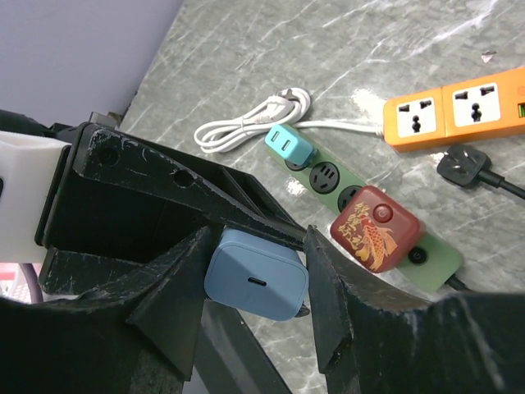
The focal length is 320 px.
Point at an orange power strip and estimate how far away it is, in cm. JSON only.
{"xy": [480, 108], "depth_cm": 28.1}
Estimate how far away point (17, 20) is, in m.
0.52
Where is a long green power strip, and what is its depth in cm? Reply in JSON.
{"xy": [429, 275], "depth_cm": 29.3}
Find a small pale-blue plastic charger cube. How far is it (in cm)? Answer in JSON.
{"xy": [283, 139], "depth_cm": 34.3}
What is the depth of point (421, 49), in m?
0.34
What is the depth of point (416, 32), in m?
0.35
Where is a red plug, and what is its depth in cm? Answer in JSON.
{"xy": [374, 229], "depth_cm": 26.0}
